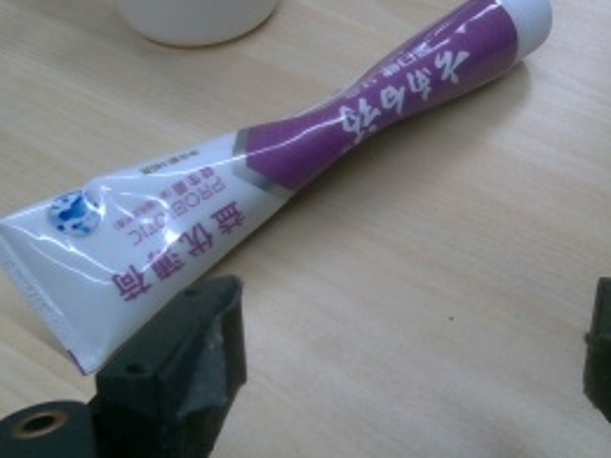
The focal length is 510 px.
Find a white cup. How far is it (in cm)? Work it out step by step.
Location: (184, 19)
Endpoints: (125, 18), (264, 18)
Size in pixels = 264 - 125 = 139 px
Physical size: about 5.7 cm
Depth = focal length * physical size / size in pixels = 510 * 5.7 / 139 = 20.9 cm
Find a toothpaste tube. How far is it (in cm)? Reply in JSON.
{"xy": [99, 252], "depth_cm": 13.1}
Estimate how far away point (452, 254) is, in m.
0.16
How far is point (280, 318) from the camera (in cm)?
14.9
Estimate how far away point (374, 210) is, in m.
0.17
